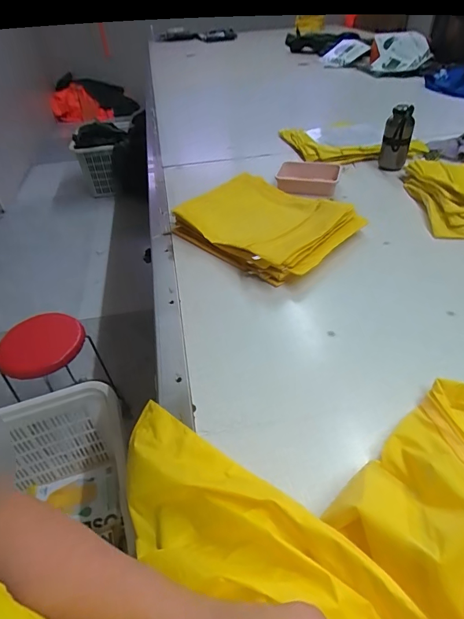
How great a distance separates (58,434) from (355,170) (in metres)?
1.226

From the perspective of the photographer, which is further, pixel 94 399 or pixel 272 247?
pixel 94 399

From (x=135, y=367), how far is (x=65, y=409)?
59.8 cm

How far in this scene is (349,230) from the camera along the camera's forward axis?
851 mm

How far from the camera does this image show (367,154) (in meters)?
1.258

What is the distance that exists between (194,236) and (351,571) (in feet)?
2.281

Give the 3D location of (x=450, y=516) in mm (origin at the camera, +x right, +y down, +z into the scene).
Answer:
(202, 191, 349)

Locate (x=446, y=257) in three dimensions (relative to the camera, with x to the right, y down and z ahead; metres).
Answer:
(0.448, -0.108, 0.789)

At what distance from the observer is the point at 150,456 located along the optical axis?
0.498 meters

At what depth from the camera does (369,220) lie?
0.872 m

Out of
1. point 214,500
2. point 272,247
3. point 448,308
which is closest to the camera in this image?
point 214,500

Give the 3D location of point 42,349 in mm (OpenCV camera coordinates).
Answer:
(-567, 120, 1134)

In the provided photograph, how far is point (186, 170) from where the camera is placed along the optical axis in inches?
53.22

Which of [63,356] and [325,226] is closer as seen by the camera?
[325,226]

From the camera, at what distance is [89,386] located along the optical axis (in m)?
1.102

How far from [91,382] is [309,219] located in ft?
2.518

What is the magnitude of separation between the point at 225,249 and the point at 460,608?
665 millimetres

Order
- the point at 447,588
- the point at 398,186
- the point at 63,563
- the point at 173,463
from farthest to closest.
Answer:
the point at 398,186, the point at 173,463, the point at 447,588, the point at 63,563

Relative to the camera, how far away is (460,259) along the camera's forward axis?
78.3 cm

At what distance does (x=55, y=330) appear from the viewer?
46.95 inches

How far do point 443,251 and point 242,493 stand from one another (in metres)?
0.678

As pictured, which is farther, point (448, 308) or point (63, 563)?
point (448, 308)

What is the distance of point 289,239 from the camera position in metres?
0.832
